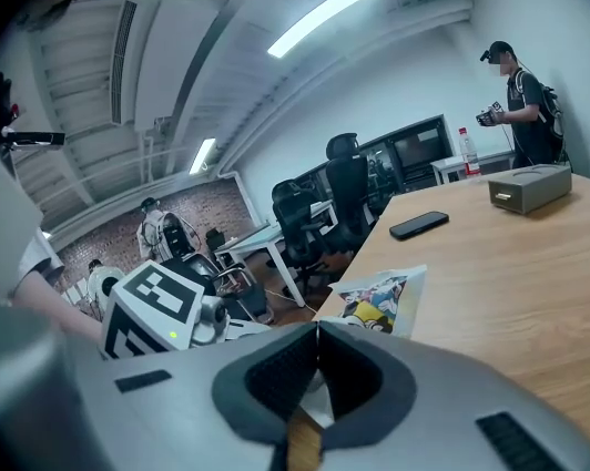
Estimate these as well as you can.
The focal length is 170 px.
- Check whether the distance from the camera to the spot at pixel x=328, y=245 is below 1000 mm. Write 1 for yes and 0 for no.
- 0
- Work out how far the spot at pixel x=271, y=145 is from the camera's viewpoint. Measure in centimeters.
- 354.2 cm.
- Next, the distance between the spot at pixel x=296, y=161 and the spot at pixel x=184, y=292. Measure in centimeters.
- 357.3 cm.
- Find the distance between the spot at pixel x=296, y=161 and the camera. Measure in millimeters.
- 3338 mm.
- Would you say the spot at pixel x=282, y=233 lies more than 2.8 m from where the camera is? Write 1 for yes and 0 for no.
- 0
